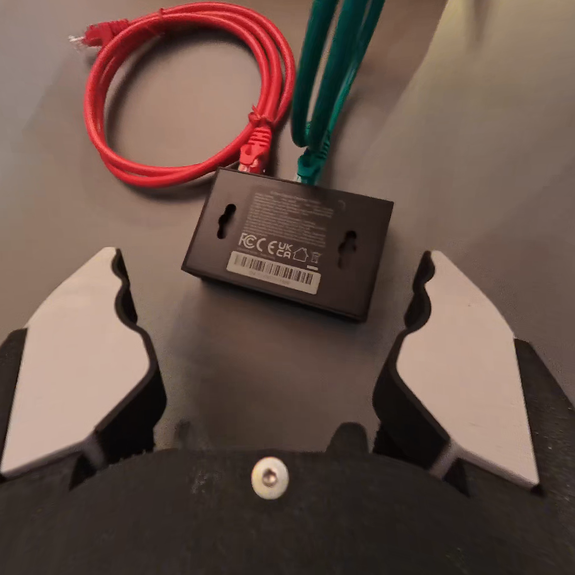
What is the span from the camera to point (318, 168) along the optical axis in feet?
0.466

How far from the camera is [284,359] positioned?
0.496 ft

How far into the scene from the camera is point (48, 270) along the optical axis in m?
0.171

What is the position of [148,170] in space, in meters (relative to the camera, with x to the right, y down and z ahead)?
(-0.077, -0.066, 0.162)

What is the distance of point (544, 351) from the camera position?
0.460ft

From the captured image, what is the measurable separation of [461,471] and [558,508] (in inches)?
0.55

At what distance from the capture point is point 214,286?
0.524ft

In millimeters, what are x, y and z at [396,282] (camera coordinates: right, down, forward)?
(50, -4, 151)

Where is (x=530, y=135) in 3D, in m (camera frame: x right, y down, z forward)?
(0.119, -0.077, 0.153)

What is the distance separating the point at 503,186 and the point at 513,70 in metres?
0.067

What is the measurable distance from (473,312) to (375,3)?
12.7 centimetres

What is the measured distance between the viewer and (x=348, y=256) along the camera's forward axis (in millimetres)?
130

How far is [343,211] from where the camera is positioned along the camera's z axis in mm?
131

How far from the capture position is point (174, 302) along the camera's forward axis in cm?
16.1

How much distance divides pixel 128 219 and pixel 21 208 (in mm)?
74

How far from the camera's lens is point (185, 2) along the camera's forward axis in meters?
0.189

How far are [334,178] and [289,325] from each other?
0.080 meters
